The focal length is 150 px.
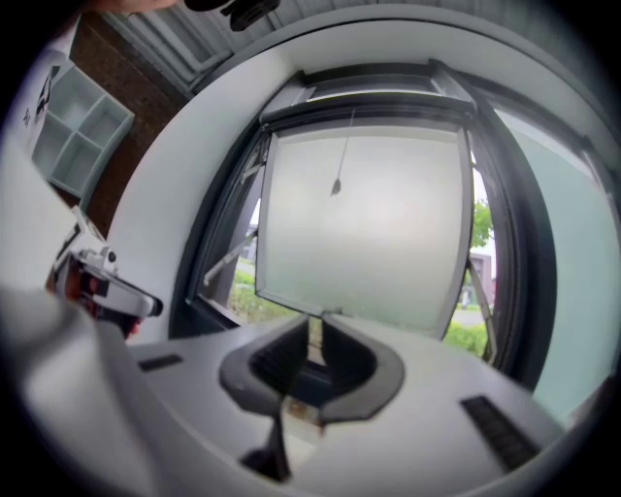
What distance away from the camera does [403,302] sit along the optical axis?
1.452 feet

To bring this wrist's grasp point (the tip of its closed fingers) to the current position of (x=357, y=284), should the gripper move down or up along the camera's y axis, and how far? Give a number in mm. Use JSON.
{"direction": "down", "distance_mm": 97}

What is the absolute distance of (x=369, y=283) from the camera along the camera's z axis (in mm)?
490

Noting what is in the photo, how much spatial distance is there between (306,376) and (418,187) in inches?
23.76

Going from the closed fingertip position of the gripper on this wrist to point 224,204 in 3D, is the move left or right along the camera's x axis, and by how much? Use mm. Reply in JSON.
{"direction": "left", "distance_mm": 302}

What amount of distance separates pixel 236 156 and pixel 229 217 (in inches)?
9.72

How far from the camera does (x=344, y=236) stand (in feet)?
1.714

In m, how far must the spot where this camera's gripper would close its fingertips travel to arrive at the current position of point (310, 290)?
0.493

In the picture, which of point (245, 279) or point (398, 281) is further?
point (245, 279)

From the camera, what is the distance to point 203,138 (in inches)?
14.82

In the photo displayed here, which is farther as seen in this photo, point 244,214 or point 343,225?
point 244,214

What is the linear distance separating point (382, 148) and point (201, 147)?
654 mm

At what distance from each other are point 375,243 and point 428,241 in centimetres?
18.3

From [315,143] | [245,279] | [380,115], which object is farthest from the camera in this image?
[245,279]

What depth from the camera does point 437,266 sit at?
40.0 cm

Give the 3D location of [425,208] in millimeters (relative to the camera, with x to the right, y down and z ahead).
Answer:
(374, -118, 411)

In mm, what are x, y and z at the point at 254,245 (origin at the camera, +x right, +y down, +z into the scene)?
(-267, 7, 633)

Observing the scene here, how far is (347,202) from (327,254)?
8.24 inches

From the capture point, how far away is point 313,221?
0.568m

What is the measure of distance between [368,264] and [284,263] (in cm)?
34.7

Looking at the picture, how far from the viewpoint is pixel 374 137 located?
1.501ft

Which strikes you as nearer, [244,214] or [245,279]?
[244,214]

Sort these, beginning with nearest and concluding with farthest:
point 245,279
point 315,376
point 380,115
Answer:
point 315,376, point 380,115, point 245,279

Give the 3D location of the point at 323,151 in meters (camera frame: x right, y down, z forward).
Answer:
(0.041, -0.377, 0.541)

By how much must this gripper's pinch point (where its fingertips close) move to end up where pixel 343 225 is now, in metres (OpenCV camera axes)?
(0.114, -0.118, 0.417)

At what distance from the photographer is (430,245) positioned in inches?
16.10

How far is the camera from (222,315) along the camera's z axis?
33.1cm
